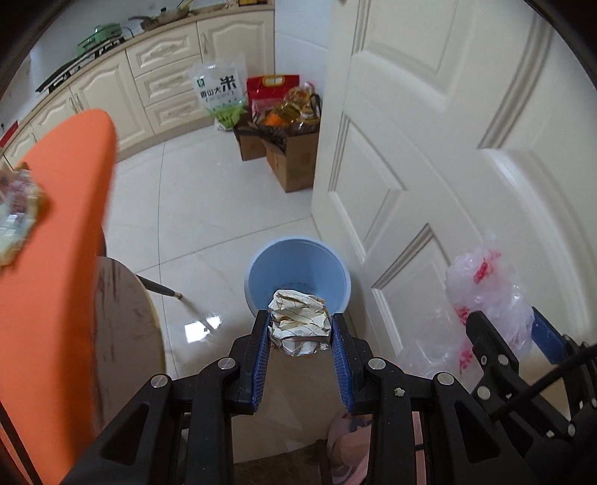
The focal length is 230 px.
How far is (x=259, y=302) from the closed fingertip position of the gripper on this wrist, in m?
0.44

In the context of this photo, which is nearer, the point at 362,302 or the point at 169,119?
the point at 362,302

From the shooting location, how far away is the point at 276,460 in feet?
1.73

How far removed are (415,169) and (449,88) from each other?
0.14 meters

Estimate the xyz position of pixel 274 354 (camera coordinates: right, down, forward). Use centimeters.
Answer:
(-8.0, 28.6, 68.4)

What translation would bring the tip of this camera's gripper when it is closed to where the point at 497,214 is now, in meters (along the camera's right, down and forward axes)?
(0.203, -0.083, 0.043)

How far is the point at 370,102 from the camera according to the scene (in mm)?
319

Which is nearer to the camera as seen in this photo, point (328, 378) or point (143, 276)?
point (328, 378)

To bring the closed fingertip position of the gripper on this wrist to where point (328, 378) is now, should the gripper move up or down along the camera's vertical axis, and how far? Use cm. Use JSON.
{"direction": "down", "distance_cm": 32.4}

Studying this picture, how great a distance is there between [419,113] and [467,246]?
181 millimetres

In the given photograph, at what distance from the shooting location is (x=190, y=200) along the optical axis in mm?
935

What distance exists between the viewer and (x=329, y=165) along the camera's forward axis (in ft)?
1.93

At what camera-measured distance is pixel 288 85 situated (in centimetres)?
80.1

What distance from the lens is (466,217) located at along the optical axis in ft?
0.72

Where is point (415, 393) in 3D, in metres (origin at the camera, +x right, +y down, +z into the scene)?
(0.040, 0.046, 0.065)

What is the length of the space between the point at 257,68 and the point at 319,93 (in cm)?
61.0

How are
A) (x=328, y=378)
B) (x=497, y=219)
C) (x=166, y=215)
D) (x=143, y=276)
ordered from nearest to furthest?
(x=497, y=219)
(x=328, y=378)
(x=143, y=276)
(x=166, y=215)

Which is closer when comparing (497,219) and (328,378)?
(497,219)

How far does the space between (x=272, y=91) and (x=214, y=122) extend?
536 millimetres

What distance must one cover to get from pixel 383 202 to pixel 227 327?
590mm

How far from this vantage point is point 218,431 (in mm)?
47

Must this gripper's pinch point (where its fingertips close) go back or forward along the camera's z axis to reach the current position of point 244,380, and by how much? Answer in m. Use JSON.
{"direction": "back", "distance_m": 0.059}

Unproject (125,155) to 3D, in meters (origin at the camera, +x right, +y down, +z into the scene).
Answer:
(-1.130, -0.686, 1.078)

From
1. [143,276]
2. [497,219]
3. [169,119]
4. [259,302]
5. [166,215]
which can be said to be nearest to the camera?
[497,219]

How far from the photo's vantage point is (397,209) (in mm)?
366

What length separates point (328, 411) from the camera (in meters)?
0.61

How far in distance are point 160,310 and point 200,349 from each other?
212 mm
